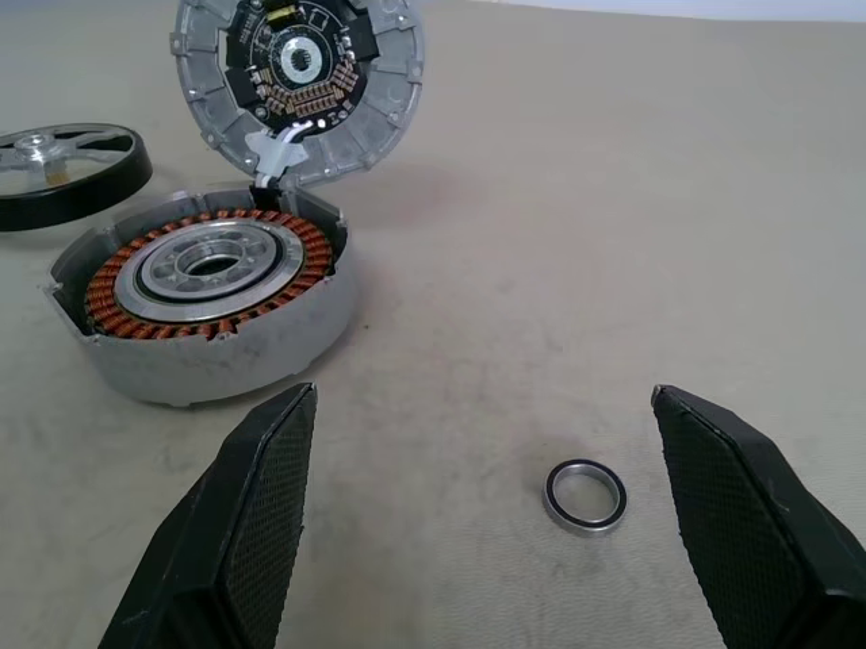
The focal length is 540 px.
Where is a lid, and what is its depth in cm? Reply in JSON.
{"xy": [302, 91], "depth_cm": 19.2}
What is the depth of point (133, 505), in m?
0.130
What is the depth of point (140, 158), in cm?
23.8
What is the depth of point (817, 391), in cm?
15.0
